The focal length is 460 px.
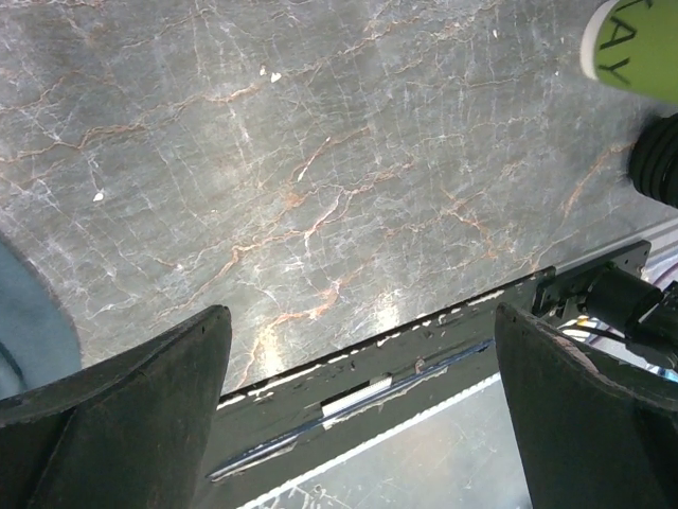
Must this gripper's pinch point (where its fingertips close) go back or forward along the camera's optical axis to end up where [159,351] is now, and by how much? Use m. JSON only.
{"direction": "back", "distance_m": 0.045}

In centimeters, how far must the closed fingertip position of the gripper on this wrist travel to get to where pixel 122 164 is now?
15.9

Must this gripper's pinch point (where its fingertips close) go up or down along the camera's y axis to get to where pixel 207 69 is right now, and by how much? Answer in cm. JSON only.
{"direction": "up", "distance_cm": 11.3}

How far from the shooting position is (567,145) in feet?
1.305

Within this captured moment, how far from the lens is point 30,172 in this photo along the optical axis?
8.64 inches

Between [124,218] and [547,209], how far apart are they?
0.358 m

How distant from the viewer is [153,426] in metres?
0.097

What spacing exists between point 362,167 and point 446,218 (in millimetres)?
96

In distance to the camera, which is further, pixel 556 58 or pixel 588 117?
pixel 588 117

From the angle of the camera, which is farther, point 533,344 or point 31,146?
point 31,146

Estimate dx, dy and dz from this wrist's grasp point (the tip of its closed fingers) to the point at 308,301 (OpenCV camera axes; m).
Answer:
(-0.028, 0.015, 0.183)

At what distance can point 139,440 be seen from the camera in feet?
0.298

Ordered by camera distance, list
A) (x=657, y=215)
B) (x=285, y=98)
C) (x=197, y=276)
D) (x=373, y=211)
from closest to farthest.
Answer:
(x=285, y=98) < (x=197, y=276) < (x=373, y=211) < (x=657, y=215)

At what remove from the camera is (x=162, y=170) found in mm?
246

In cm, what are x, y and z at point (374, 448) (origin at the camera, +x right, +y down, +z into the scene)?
(3.5, 18.9, 44.6)

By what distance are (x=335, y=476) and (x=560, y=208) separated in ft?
1.105

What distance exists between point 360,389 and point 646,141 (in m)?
0.373

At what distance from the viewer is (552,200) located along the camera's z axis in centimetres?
42.2

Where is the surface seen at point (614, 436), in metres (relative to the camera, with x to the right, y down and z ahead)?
(0.047, 0.031, 0.074)

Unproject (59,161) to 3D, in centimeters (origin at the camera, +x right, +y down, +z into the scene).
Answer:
(-13.1, -4.4, 22.3)

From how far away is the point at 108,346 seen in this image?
274mm

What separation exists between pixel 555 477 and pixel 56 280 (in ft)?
0.808

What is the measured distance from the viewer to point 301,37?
25.0 cm

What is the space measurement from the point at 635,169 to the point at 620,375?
1.501 ft

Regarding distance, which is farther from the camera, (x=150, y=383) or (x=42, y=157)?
(x=42, y=157)

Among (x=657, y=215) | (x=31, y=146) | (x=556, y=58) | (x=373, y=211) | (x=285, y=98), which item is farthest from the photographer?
(x=657, y=215)

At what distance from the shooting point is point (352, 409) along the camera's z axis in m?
0.402
